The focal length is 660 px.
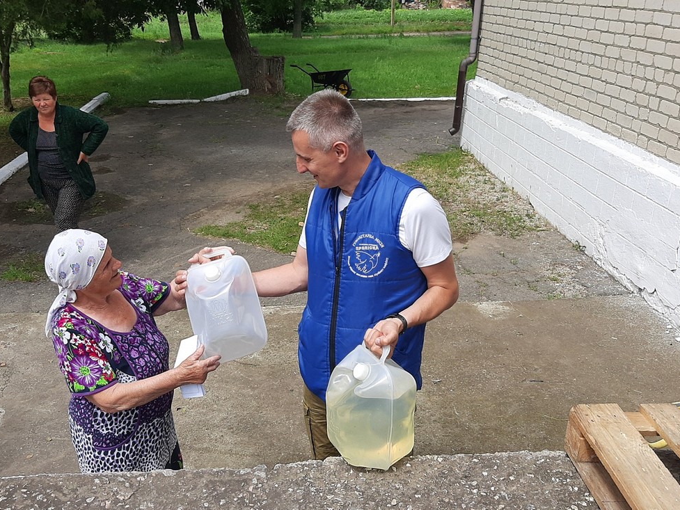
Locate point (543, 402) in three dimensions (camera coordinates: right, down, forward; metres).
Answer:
(1.24, 0.90, 4.03)

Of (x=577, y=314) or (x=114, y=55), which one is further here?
(x=114, y=55)

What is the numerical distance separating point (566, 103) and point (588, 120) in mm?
543

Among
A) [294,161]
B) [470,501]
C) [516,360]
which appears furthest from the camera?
[294,161]

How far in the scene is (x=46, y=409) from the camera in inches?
160

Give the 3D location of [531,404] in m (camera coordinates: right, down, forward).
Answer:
(1.16, 0.91, 4.02)

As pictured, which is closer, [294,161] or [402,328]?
[402,328]

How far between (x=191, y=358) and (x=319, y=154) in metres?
0.84

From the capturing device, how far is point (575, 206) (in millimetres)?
6559

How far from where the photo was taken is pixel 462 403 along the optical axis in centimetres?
404

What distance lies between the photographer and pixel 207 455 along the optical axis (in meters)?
3.64

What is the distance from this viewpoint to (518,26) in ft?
27.5

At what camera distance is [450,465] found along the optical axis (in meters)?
2.19

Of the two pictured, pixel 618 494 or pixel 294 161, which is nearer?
pixel 618 494

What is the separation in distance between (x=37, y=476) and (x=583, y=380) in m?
3.32

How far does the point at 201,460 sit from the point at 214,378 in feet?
2.87

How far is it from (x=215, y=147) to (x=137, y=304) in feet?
29.3

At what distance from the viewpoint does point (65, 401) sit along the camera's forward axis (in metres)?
4.15

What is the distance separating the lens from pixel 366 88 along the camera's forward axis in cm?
1704

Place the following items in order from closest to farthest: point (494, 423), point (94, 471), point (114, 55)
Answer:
point (94, 471) → point (494, 423) → point (114, 55)

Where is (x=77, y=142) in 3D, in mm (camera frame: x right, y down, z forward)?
(-2457, -1049, 6090)

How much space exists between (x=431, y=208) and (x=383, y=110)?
12148 mm

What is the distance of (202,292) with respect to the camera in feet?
7.95
